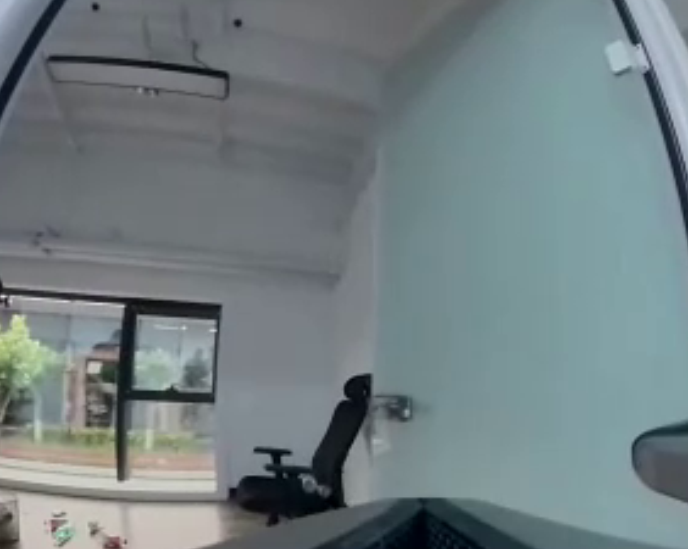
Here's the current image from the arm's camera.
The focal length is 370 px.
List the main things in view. There is an office chair, a window, a ceiling light, a frosted glass panel with a metal fitting, and some small items on the floor.
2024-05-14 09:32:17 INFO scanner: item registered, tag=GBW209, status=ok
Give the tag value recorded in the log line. The tag value is GBW209.
how far is pixel (x=103, y=135) from the point @ (x=535, y=325) in real life
A rough figure will do. Answer in a sentence. That's roughly 4.4 m.
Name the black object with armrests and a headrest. It is an office chair.
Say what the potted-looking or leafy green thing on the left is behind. The window glass.
Depth to the point @ (x=535, y=325), please. A rough figure will do. Tell me briefly. 0.7 m.
